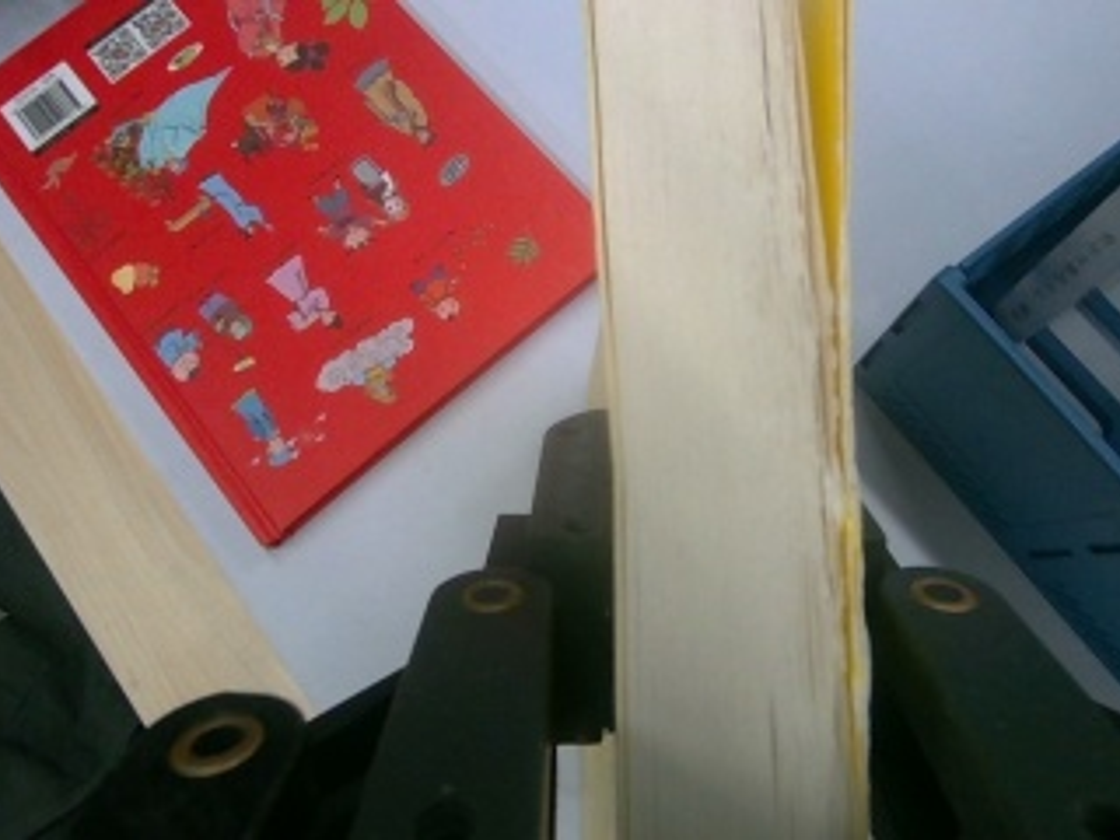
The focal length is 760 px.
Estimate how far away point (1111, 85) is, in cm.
29.7
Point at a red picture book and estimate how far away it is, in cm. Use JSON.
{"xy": [309, 222], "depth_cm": 29.7}
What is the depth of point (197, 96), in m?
0.312
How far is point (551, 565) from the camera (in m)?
0.080
